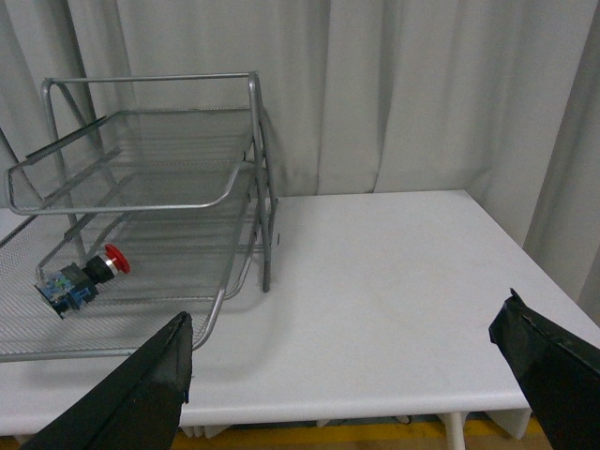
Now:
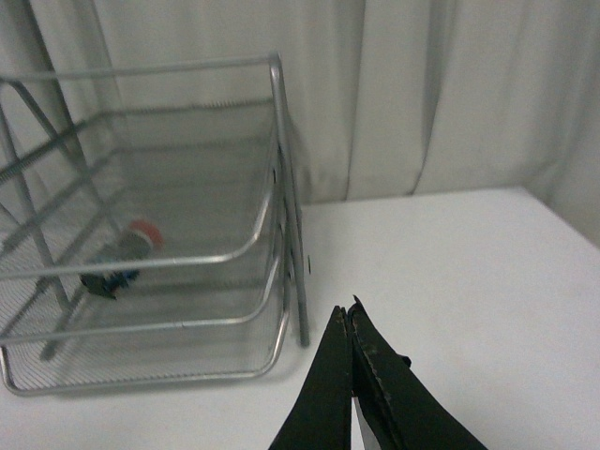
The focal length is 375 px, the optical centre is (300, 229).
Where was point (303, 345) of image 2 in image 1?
[264, 290]
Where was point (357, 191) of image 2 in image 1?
[326, 187]
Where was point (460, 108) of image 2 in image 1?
[407, 121]
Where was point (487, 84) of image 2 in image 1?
[427, 103]
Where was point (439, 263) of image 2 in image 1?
[381, 241]
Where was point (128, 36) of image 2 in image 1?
[145, 53]
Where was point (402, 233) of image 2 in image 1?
[357, 219]
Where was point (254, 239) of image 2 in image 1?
[226, 194]
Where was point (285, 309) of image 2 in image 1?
[249, 255]
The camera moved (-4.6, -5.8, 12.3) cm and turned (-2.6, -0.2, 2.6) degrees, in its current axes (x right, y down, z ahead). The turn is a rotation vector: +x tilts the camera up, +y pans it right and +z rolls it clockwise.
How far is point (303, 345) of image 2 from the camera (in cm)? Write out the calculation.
Match in image 1: (264, 290)
Lens distortion: small
Corrected for the turn = (264, 290) rotated by (2.6, 0.2, -2.6) degrees = (268, 274)
Parallax in y = 274 − 345 = -71 px
Pixels from centre = 274 − 229 = 45 px
Depth = (focal length × move down − pixels from centre × move ahead) ÷ parallax = (375 × (-5.8) − 45 × 12.3) ÷ (-71) = (-2175 − 553.5) ÷ (-71) = -2728.5 ÷ (-71) = 38.4 cm
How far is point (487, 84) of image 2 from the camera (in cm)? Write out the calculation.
Match in image 1: (427, 103)
Lens distortion: small
Corrected for the turn = (427, 103) rotated by (2.6, 0.2, -2.6) degrees = (424, 78)
Parallax in x = 424 − 487 = -63 px
Pixels from centre = 424 − 300 = 124 px
Depth = (focal length × move right − pixels from centre × move ahead) ÷ parallax = (375 × (-4.6) − 124 × 12.3) ÷ (-63) = (-1725 − 1525.2) ÷ (-63) = -3250.2 ÷ (-63) = 51.6 cm
